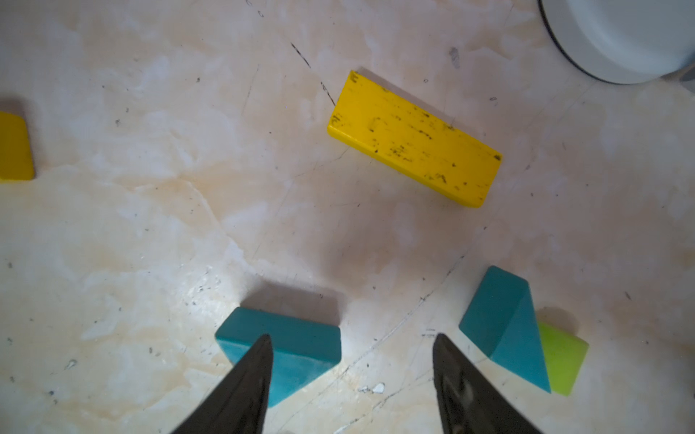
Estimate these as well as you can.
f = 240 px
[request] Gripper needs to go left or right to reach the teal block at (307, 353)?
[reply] Left, as far as I can tell.
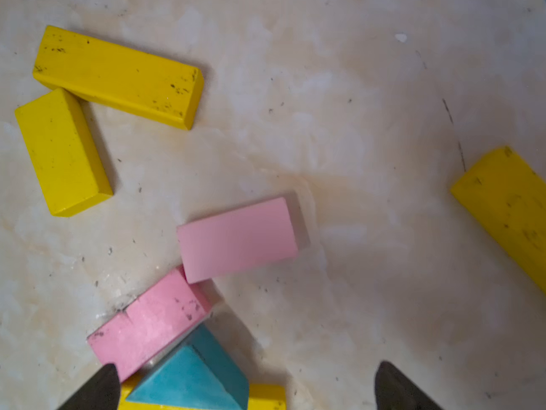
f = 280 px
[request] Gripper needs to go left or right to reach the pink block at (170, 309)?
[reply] Left, as far as I can tell.
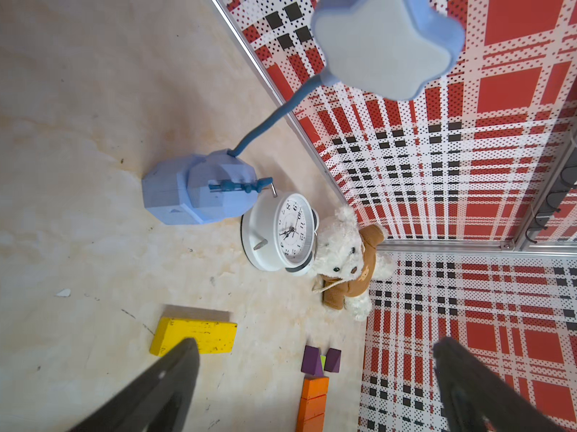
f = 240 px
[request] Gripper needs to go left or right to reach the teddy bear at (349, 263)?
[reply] Right, as far as I can tell.
